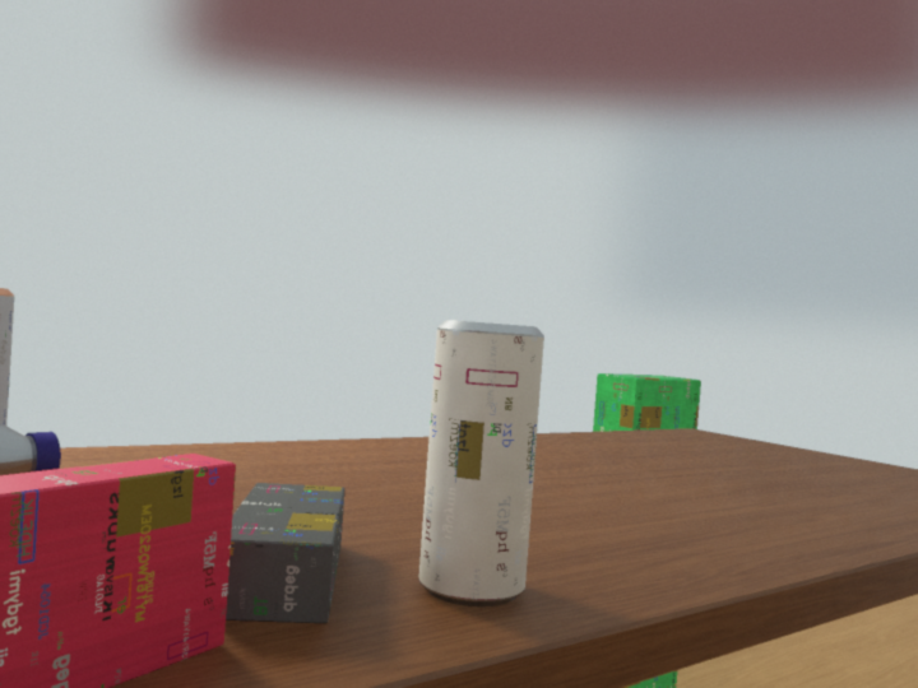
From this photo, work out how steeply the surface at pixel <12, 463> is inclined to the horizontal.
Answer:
87°
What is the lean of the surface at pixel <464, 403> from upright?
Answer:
0°
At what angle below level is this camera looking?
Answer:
1°
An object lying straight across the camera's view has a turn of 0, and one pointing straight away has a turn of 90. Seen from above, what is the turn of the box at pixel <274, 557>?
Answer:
84°
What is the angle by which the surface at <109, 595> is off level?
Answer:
90°
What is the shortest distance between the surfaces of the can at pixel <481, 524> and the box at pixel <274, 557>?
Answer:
4.1 centimeters
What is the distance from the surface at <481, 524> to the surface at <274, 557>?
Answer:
9.4 centimeters
